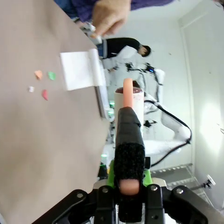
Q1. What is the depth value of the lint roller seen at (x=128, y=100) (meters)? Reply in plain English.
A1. In camera coordinates, the lint roller seen at (x=128, y=100) has a depth of 0.15 metres.

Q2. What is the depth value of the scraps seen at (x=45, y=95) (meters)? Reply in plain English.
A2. In camera coordinates, the scraps seen at (x=45, y=95) has a depth of 0.31 metres.

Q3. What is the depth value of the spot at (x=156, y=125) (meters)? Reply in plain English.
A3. In camera coordinates, the spot at (x=156, y=125) has a depth of 3.99 metres.

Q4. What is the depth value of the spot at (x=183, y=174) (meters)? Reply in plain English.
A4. In camera coordinates, the spot at (x=183, y=174) has a depth of 4.07 metres.

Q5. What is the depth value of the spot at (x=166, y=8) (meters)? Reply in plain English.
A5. In camera coordinates, the spot at (x=166, y=8) has a depth of 3.04 metres.

